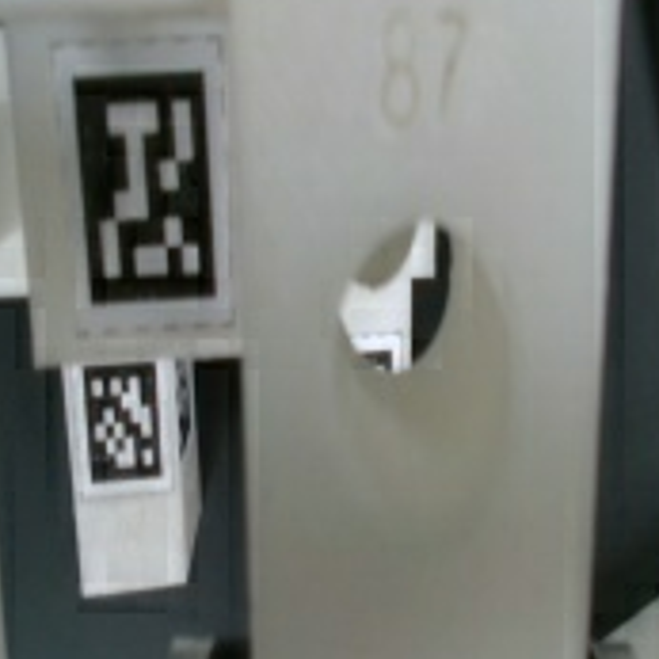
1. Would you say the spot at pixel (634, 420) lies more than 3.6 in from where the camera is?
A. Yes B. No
A
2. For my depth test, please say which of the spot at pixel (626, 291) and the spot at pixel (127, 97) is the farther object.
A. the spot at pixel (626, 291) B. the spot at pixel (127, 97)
A
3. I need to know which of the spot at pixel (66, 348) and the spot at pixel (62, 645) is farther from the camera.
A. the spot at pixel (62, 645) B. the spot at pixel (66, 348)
A
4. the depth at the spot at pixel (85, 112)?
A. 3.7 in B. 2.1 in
A
